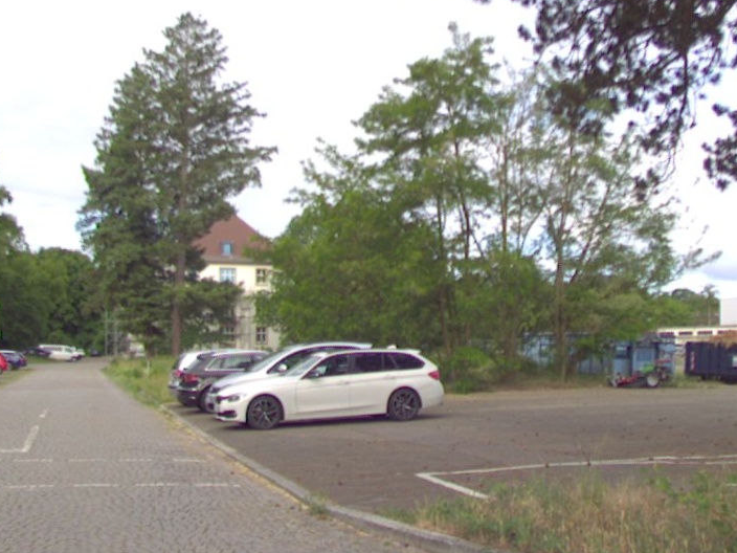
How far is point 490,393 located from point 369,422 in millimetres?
9237

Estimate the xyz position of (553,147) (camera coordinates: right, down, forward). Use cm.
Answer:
(588, -398, 3363)

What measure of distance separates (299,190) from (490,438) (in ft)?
46.2

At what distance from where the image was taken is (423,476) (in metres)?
11.7

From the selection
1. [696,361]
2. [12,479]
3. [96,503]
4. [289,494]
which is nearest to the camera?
[96,503]

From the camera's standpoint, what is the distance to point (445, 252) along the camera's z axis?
1146 inches

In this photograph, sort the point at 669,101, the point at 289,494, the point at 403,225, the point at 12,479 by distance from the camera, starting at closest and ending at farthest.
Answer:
the point at 289,494, the point at 12,479, the point at 669,101, the point at 403,225

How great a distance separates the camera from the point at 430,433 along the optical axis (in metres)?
17.4

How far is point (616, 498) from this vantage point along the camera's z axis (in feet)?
26.1

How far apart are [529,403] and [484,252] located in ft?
19.5

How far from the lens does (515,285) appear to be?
2942cm

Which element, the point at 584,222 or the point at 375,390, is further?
the point at 584,222

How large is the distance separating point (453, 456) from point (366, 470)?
170cm

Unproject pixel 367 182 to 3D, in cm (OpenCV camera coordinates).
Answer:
(-1, -248, 2885)

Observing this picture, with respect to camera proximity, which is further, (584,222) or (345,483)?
(584,222)

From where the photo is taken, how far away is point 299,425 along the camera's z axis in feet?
65.7

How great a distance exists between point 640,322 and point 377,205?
897 centimetres

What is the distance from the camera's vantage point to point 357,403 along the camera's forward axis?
20114 mm

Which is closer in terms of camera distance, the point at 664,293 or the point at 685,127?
the point at 685,127

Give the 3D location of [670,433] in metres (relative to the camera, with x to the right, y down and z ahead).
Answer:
(4.64, 2.34, 16.00)

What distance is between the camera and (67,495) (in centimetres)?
1029

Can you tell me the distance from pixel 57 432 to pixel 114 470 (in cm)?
660

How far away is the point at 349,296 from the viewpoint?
32.5 metres
